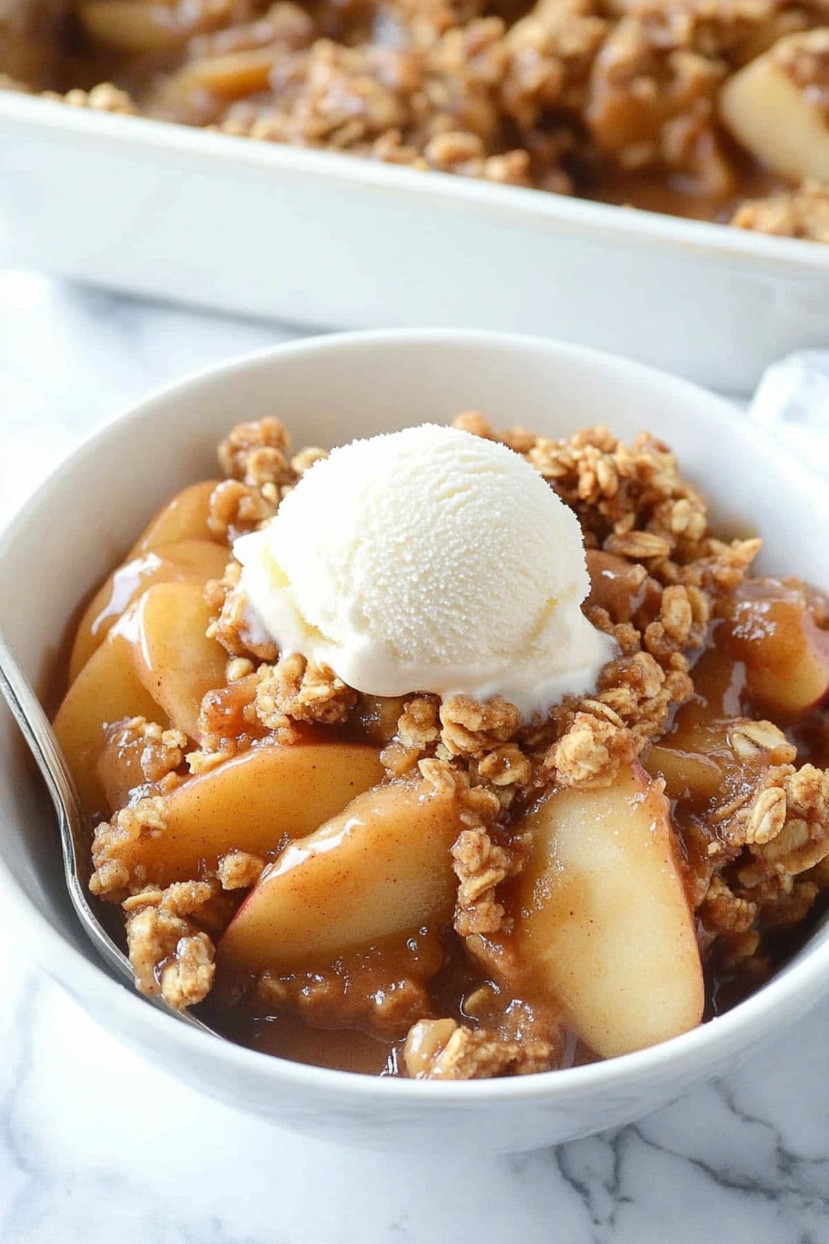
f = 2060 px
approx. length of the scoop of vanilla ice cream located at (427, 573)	63mm
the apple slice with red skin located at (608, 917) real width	28mm
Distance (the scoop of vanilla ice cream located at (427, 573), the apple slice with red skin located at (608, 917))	63mm
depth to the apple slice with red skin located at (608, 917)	322mm
